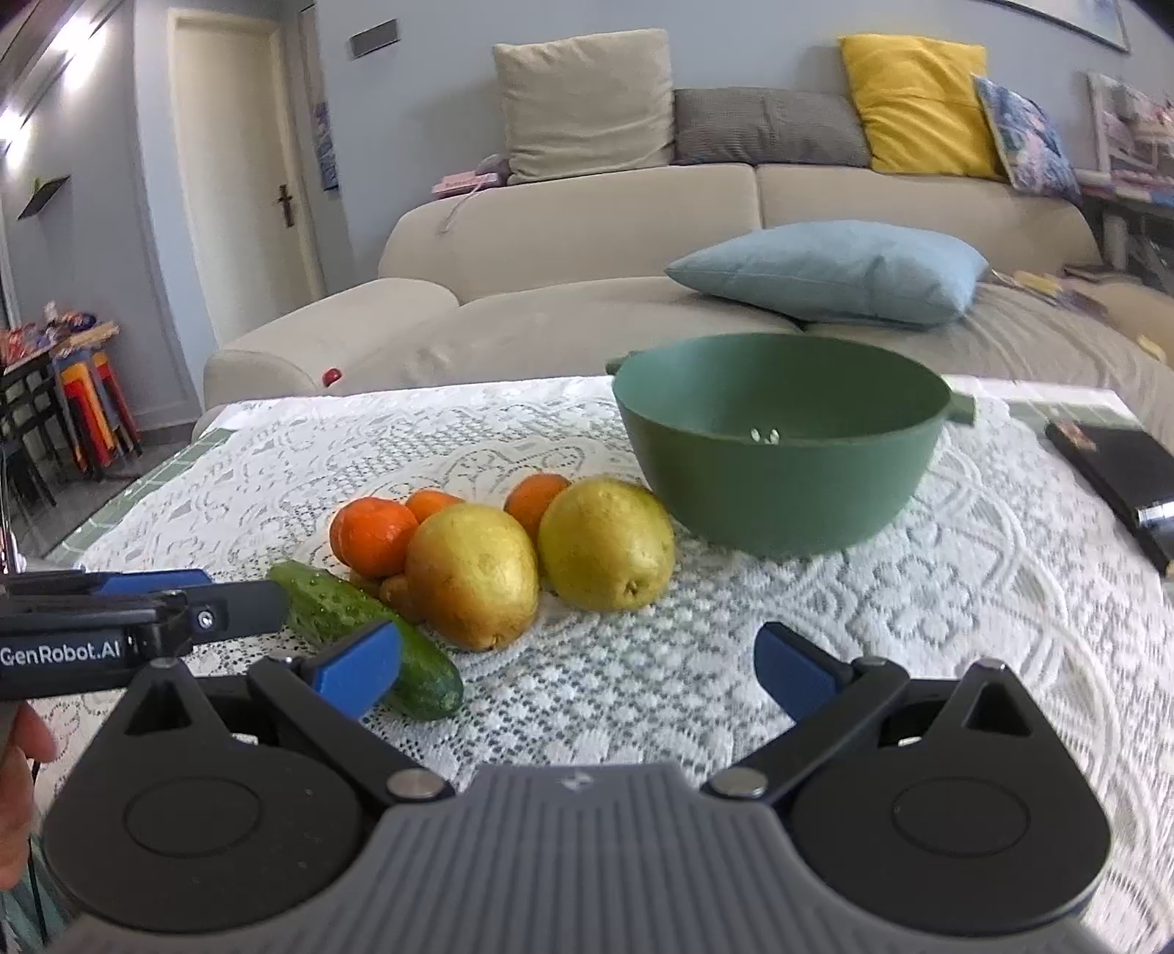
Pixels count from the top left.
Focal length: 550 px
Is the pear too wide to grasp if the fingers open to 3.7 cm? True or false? True
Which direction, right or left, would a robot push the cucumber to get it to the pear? right
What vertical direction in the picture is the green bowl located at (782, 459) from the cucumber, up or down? up
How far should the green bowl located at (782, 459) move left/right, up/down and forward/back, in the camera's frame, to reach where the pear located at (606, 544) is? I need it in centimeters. left by 7, down by 4, forward by 2
